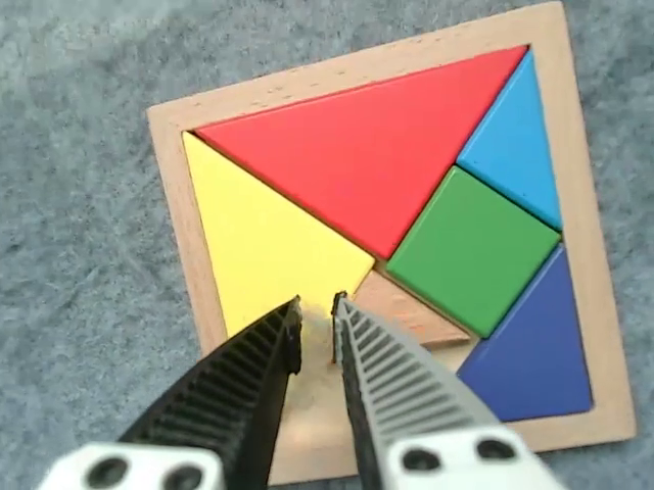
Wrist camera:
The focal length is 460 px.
camera-to-point at column 115, row 223 distance (centimetres):
15.1
viewer distance to the point at column 157, row 333 (centimetres):
15.3
the point at column 255, row 164 z-depth (centimetres):
13.4
the point at column 115, row 223 / the point at column 422, row 151 distance (centimetres):
10.0
the point at column 422, row 151 z-depth (centimetres):
12.8
